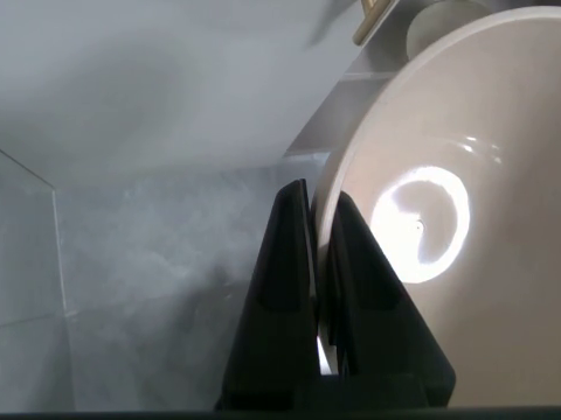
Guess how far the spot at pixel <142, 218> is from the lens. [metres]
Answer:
The spot at pixel <142, 218> sits 0.778 m from the camera.
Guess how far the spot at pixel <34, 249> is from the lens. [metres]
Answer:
The spot at pixel <34, 249> sits 0.616 m from the camera.
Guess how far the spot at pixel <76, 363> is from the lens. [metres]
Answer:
The spot at pixel <76, 363> sits 0.711 m from the camera.
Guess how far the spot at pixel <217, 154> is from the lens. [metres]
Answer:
The spot at pixel <217, 154> sits 0.671 m from the camera.
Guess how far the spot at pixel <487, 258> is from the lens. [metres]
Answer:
The spot at pixel <487, 258> sits 0.176 m from the camera.
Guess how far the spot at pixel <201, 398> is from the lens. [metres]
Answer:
The spot at pixel <201, 398> sits 0.769 m from the camera.
